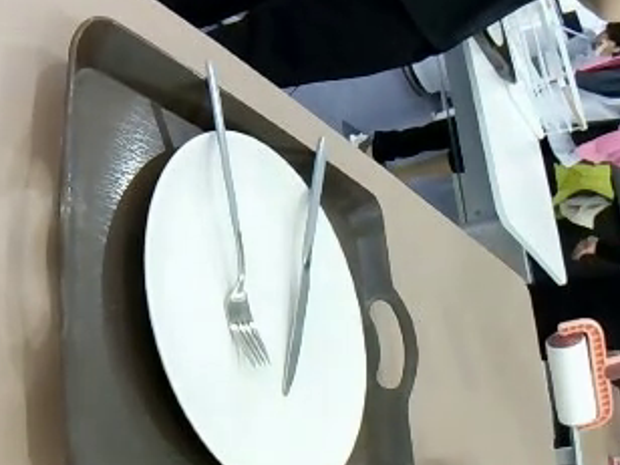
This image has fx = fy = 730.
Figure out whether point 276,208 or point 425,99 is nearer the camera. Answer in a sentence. Point 276,208 is the nearer one.
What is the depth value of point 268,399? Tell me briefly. Looks like 48.3 centimeters.
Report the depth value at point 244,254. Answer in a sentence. It's roughly 50.4 centimeters from the lens.
